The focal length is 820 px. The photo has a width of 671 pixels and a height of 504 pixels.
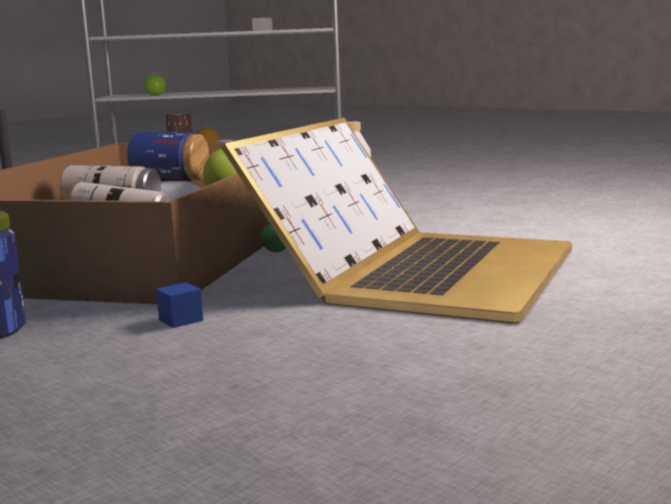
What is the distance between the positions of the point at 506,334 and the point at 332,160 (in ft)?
1.339

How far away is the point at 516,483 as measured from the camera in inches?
20.92

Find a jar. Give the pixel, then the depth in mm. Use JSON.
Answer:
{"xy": [169, 154], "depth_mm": 1312}

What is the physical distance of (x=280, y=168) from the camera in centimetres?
99.4

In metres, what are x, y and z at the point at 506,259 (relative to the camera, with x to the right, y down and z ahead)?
(0.217, 0.009, 1.041)

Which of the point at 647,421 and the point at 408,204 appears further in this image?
the point at 408,204

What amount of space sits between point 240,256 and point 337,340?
1.146 ft

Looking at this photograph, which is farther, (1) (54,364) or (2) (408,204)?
(2) (408,204)

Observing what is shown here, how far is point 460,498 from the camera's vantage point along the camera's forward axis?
0.516m

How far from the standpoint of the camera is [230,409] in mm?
659

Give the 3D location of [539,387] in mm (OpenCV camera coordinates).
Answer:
(169, 112, 678)

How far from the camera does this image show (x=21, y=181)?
1284mm

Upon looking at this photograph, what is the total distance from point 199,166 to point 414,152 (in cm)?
100.7

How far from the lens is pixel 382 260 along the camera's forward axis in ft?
3.463

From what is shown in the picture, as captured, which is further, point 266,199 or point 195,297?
point 266,199

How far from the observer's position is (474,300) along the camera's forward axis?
87.7cm

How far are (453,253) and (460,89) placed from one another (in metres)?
2.877

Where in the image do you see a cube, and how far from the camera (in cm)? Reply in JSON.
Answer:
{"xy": [179, 305], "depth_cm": 86.1}

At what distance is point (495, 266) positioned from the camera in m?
1.007
